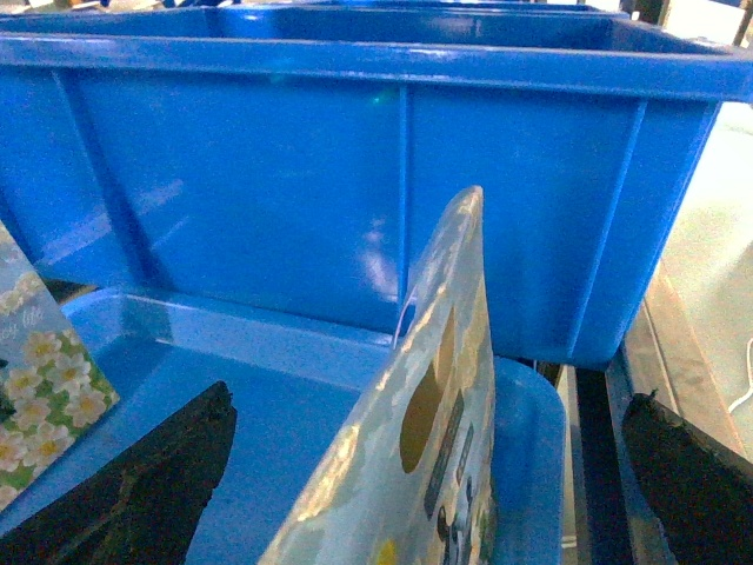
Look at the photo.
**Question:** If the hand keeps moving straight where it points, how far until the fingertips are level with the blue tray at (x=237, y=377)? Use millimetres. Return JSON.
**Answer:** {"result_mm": 152}

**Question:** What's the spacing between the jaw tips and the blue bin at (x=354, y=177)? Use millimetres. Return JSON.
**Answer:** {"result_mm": 163}

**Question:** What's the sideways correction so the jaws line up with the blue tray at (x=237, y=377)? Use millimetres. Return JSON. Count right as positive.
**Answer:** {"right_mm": -106}

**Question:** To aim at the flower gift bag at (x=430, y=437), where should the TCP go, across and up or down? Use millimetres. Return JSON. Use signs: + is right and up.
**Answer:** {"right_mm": 1, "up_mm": -10}

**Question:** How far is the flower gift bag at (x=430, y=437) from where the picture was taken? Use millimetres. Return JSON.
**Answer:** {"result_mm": 106}

